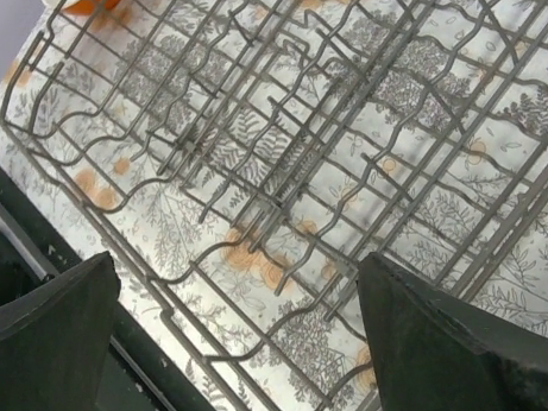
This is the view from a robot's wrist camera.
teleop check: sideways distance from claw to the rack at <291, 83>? right: 0.046 m
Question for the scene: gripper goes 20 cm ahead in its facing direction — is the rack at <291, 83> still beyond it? yes
